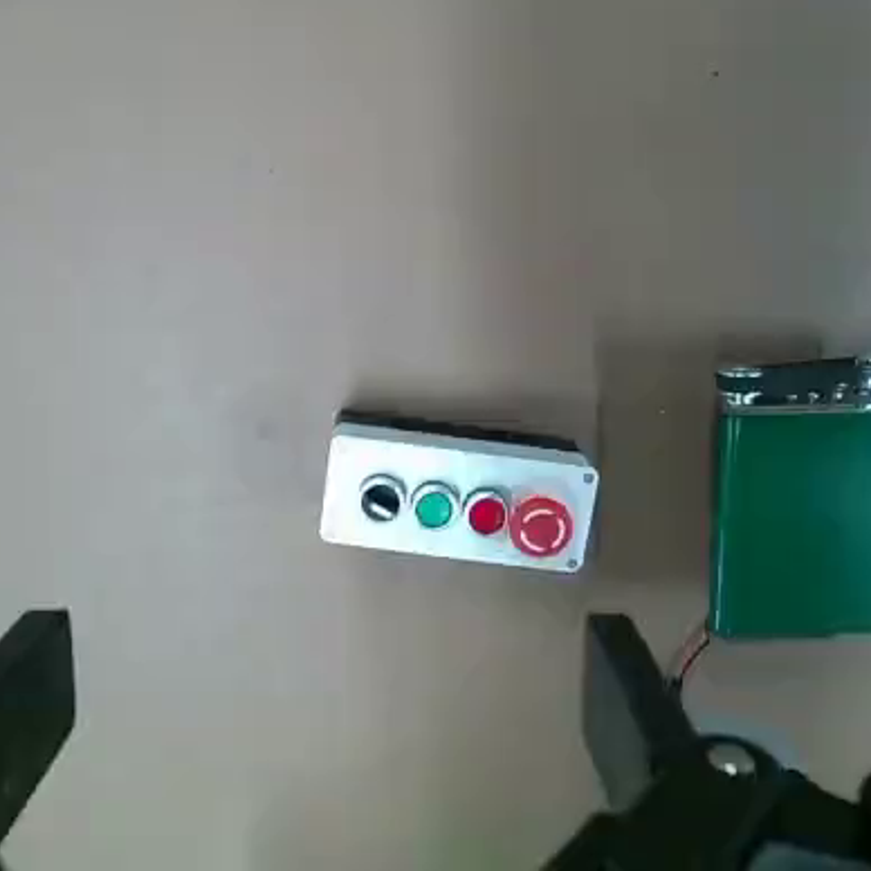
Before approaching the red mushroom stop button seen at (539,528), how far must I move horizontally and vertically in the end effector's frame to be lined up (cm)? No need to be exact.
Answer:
right by 10, down by 11
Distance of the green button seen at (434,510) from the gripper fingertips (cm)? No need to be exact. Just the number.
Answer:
39
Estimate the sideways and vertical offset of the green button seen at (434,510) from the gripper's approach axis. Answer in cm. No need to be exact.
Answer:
right by 4, down by 10
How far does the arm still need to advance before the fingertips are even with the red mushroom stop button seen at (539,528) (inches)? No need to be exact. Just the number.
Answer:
15
